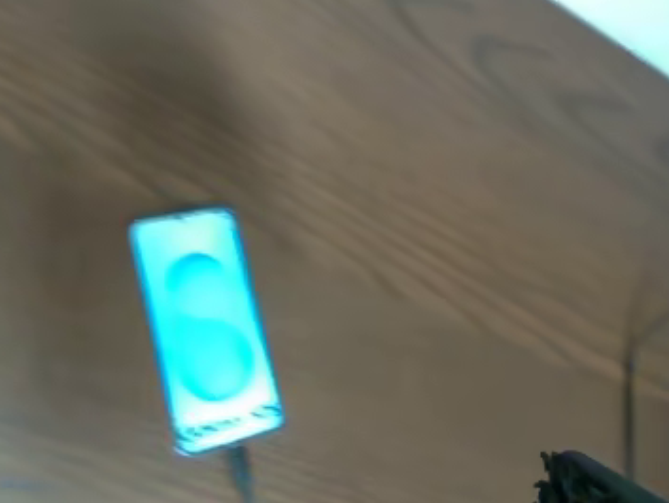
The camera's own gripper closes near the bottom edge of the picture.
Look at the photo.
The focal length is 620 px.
To be level with the phone seen at (203, 312), the gripper must still advance 26cm.
Horizontally, the phone seen at (203, 312) is offset from the gripper to the left.
